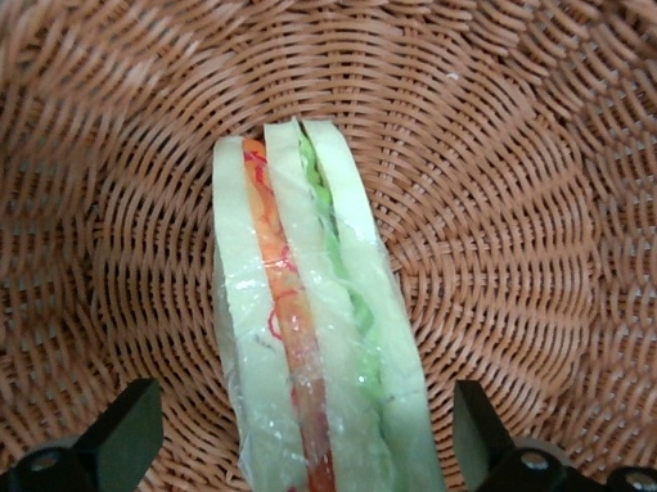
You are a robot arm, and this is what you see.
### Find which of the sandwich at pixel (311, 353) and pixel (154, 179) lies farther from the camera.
pixel (154, 179)

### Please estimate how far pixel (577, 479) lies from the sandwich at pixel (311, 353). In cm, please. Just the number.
6.7

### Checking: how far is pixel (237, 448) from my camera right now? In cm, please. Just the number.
21.9

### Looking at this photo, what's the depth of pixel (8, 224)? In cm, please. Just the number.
18.3

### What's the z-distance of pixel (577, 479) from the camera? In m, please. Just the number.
0.105

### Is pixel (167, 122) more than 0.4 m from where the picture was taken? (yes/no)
No.

